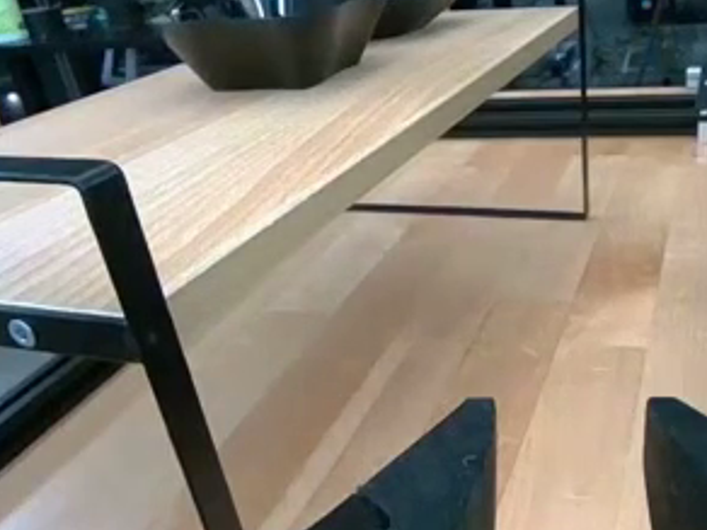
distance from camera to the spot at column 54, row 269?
21.5 centimetres

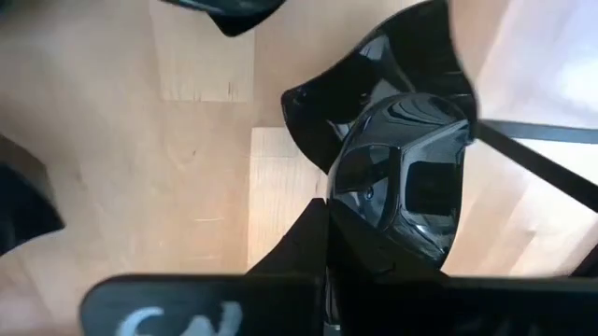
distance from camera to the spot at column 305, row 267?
6.1 centimetres

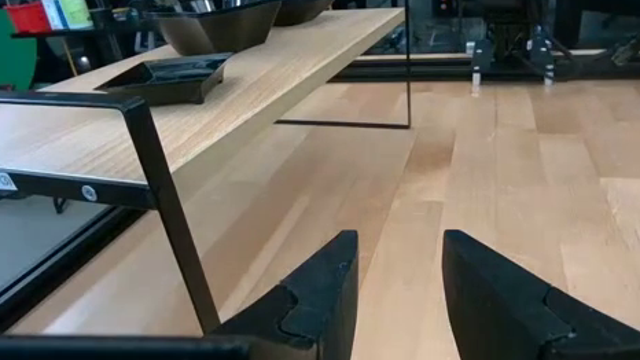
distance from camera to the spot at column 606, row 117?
51.0 centimetres

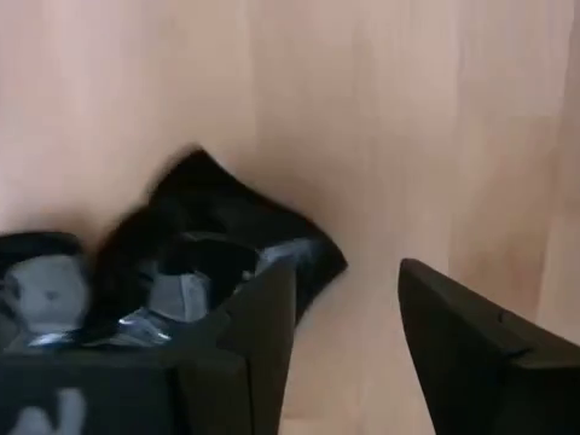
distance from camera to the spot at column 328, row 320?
21.8 centimetres

